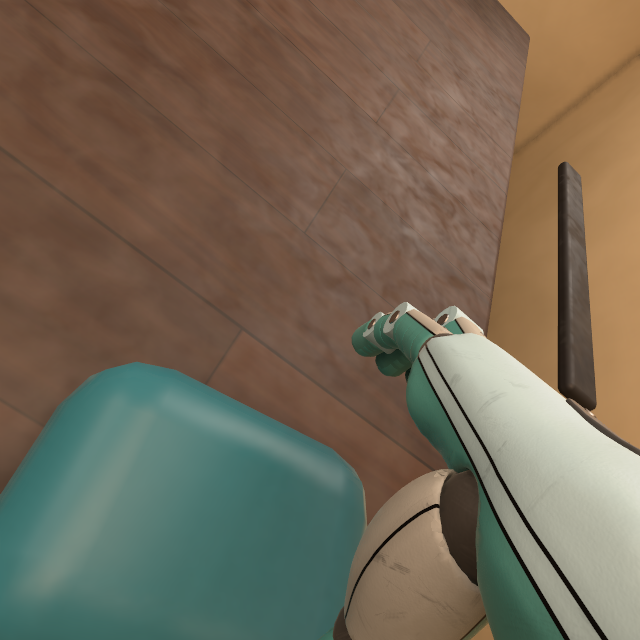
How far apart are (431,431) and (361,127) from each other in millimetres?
532

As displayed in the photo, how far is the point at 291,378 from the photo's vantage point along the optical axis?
0.351m

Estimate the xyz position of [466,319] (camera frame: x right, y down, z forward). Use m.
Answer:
(0.059, 0.000, 0.186)

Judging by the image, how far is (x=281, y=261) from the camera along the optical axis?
39.8 cm

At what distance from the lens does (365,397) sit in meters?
0.385

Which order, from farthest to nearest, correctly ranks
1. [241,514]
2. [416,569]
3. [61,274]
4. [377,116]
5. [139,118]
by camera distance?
1. [377,116]
2. [139,118]
3. [61,274]
4. [241,514]
5. [416,569]

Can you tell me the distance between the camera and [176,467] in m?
0.199

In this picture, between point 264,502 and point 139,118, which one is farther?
point 139,118

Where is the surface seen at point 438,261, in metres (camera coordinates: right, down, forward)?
(0.139, -0.069, 0.539)

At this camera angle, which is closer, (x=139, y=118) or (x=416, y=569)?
(x=416, y=569)

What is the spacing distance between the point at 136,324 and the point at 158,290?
0.103ft

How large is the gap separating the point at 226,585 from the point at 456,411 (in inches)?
5.53

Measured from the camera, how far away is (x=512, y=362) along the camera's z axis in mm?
118

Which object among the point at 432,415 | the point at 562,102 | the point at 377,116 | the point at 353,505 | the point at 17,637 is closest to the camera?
the point at 432,415

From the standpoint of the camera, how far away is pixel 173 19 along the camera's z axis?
459 millimetres

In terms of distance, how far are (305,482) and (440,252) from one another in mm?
390

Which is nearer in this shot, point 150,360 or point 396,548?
point 396,548

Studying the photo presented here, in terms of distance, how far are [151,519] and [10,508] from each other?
5.2 cm

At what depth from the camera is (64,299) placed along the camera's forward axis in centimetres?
28.2

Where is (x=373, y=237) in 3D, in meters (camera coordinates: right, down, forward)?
(0.057, -0.088, 0.488)

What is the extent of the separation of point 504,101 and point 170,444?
1.003m

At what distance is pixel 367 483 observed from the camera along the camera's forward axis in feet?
1.143

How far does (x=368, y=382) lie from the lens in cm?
39.4
